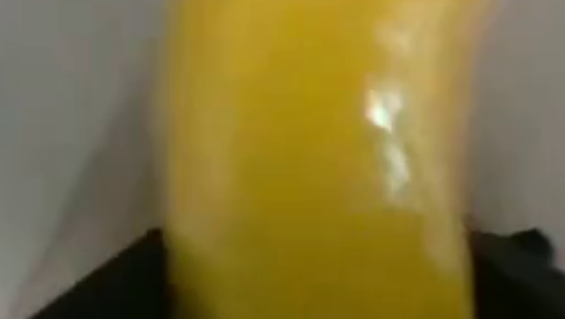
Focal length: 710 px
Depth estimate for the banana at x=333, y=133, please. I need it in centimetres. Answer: about 8.2 centimeters
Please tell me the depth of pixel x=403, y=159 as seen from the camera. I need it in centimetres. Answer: about 8.2 centimeters
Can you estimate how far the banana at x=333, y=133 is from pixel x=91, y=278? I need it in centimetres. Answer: about 3.4 centimeters
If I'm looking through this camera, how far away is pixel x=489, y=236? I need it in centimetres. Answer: about 10.3 centimeters
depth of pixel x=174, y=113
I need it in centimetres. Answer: about 8.7 centimeters
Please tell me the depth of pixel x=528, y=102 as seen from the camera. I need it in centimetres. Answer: about 10.3 centimeters
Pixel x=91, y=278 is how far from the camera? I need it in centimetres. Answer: about 8.7 centimeters
